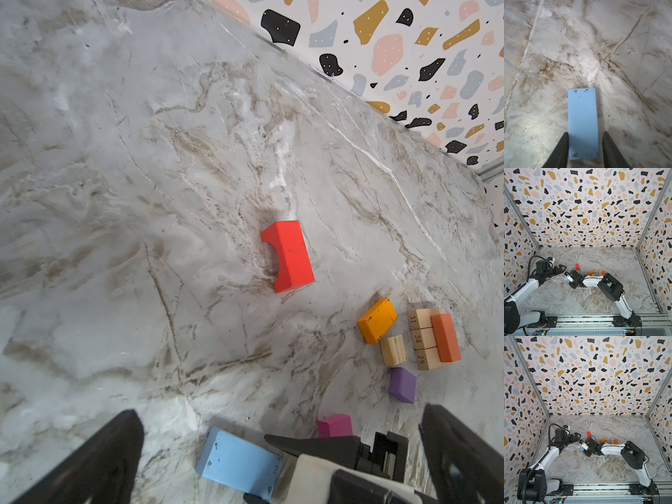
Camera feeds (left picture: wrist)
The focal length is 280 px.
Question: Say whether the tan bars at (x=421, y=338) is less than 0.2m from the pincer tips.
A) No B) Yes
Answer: A) No

